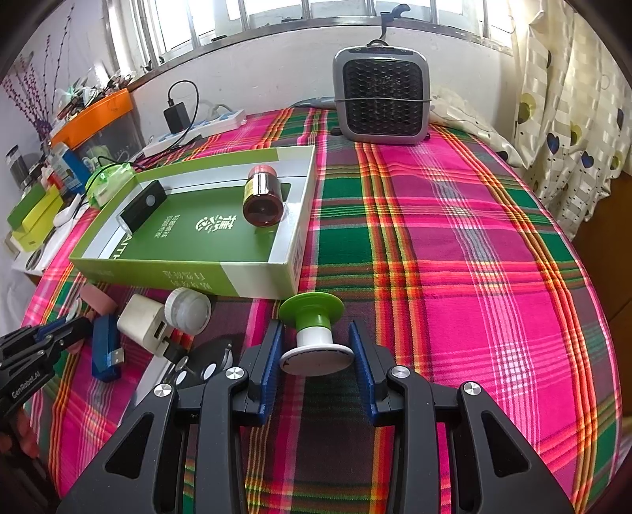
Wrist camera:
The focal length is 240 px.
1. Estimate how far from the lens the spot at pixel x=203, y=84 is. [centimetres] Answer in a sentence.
In camera coordinates, the spot at pixel x=203, y=84 has a depth of 42.5 centimetres.
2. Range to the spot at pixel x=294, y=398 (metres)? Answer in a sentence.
From the viewpoint of this photo, the spot at pixel x=294, y=398 is 0.108 metres away.
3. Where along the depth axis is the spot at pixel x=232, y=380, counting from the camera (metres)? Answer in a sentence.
From the lens, the spot at pixel x=232, y=380 is about 0.072 metres away.
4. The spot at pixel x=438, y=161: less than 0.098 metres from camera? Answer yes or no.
No
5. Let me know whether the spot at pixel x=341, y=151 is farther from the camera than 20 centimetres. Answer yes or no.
Yes
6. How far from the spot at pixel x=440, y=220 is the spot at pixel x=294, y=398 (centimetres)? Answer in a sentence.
Taking depth into account, the spot at pixel x=294, y=398 and the spot at pixel x=440, y=220 are 16.4 centimetres apart.
